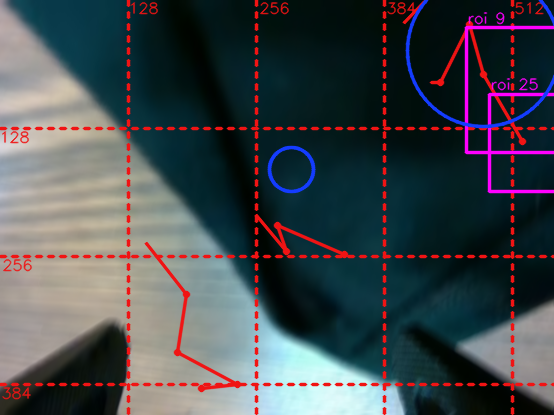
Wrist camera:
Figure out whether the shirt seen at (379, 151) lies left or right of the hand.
Right.

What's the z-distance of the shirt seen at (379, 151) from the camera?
3.5 inches.

